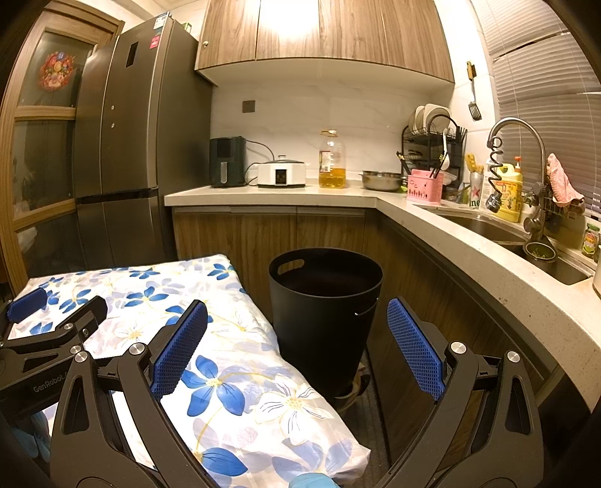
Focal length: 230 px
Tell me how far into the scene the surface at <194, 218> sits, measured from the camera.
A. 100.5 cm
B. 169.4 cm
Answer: A. 100.5 cm
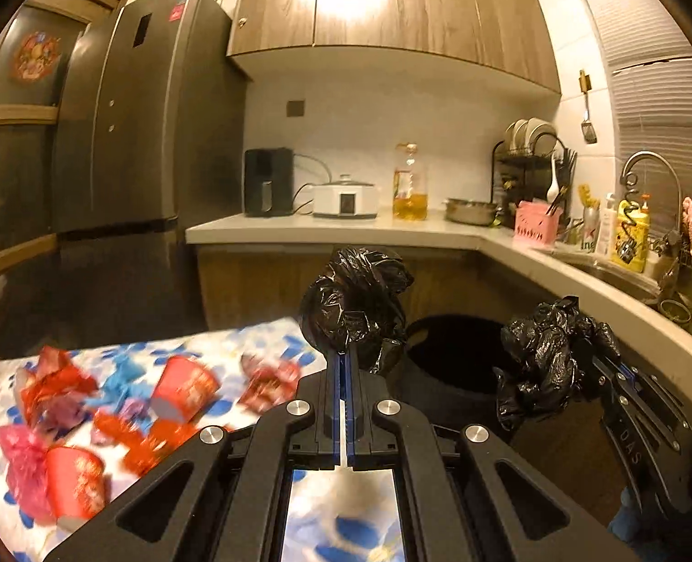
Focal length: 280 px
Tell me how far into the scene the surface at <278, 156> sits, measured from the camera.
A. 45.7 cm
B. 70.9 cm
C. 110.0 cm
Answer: C. 110.0 cm
